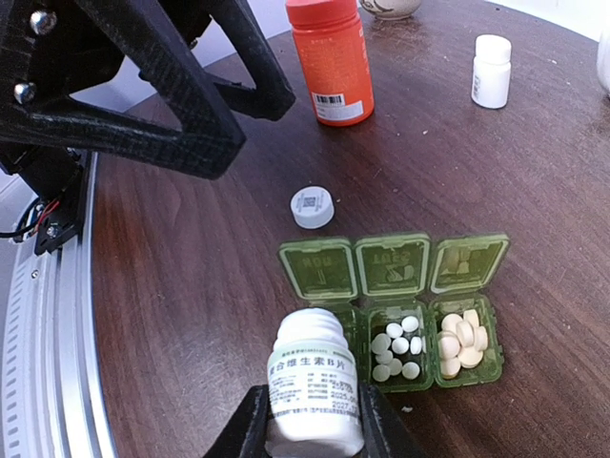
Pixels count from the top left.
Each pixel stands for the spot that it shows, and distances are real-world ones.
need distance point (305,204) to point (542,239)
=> 14.8 centimeters
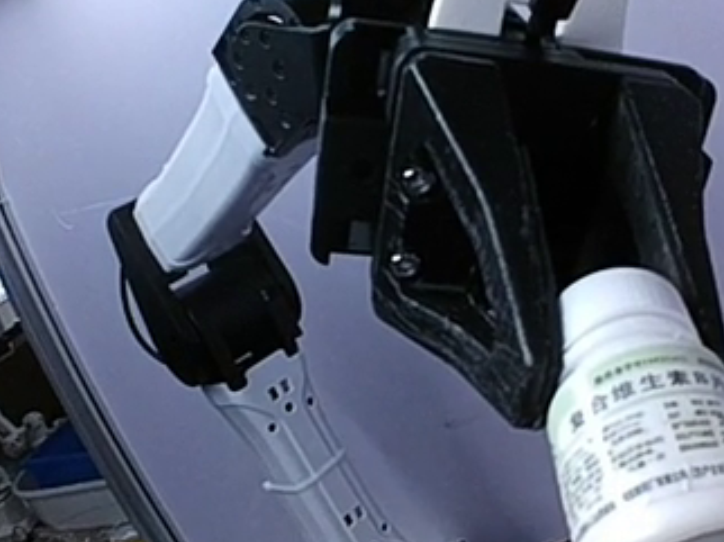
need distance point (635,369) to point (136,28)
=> 67.4 centimeters
